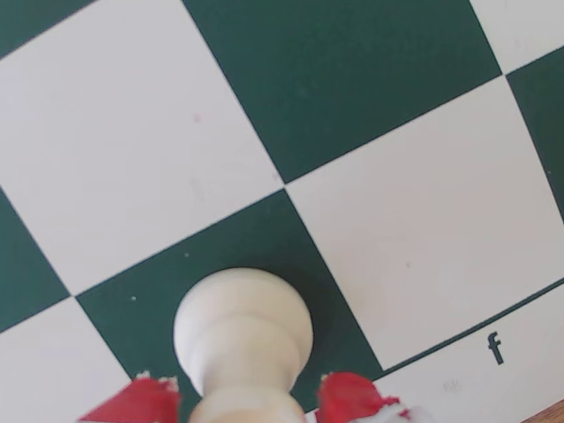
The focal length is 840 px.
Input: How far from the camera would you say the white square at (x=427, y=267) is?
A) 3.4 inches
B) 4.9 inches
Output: B)
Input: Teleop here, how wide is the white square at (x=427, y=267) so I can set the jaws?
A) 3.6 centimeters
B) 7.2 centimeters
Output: A)
